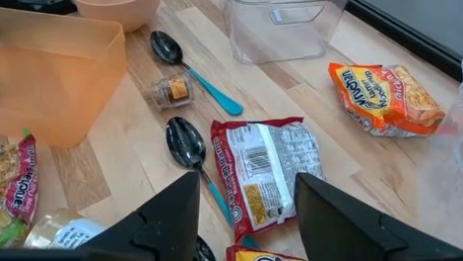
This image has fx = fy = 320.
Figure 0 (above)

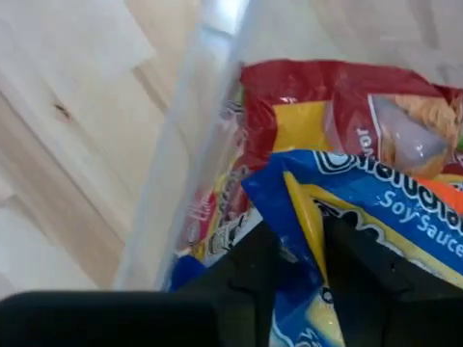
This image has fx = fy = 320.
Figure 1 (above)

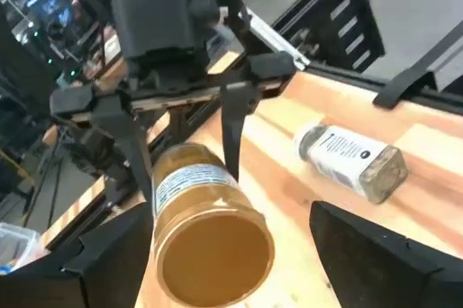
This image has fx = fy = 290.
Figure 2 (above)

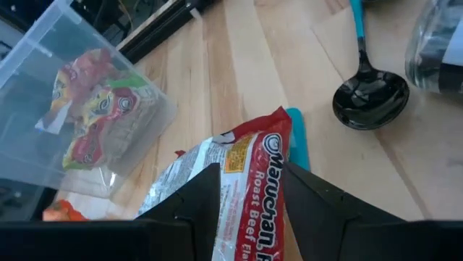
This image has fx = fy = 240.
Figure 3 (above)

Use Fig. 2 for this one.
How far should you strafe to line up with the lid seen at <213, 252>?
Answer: Left by 9 millimeters
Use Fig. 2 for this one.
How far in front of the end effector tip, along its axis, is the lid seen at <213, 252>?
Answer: 16 millimeters
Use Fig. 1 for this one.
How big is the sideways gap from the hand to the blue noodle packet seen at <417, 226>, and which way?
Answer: Right by 38 millimeters
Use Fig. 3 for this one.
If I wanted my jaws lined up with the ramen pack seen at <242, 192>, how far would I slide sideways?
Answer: Left by 5 millimeters
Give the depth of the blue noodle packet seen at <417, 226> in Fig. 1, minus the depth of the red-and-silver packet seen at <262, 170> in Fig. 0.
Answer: -220 millimeters
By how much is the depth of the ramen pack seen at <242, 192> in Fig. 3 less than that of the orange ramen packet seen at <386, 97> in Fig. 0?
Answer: 246 millimeters
